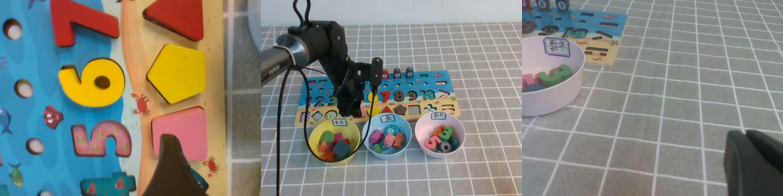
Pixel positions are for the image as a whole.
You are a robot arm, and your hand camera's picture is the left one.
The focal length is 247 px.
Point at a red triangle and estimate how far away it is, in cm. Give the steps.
Pixel: (177, 16)
Edge pixels: (149, 20), (202, 20)
Size in the image = 202 − 149 = 53 px
Actual size ≈ 3.0 cm
Distance from the camera = focal length × actual size ÷ size in the image = 247 × 3.0 ÷ 53 = 14.0 cm
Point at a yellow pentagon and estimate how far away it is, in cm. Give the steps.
Pixel: (177, 73)
Edge pixels: (171, 104), (183, 46)
Size in the image = √((183 − 171)² + (104 − 46)²) = 59 px
Actual size ≈ 3.4 cm
Distance from the camera = focal length × actual size ÷ size in the image = 247 × 3.4 ÷ 59 = 14.2 cm
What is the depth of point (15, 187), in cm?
17.4
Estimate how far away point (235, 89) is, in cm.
15.8
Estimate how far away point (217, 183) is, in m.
0.17
